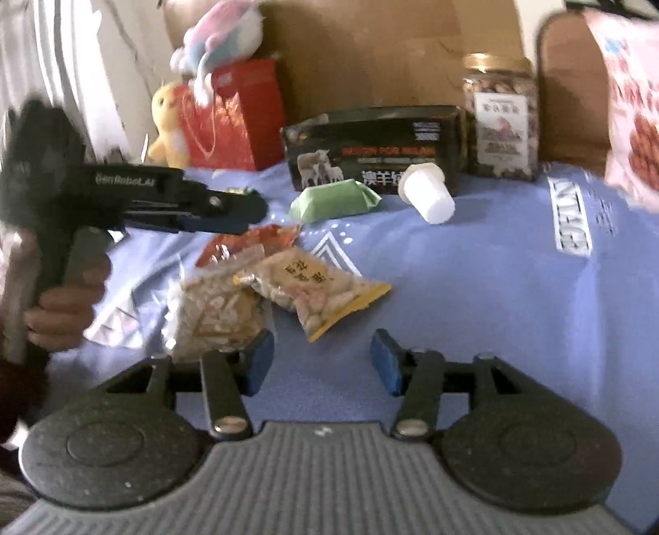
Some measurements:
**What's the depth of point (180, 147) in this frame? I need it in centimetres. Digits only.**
59.2

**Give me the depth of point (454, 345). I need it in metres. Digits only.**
0.149

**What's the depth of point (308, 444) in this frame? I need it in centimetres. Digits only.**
4.9

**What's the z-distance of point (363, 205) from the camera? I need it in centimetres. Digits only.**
28.8

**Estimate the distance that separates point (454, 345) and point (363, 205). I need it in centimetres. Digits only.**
17.3

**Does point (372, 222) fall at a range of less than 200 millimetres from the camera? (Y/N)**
N.

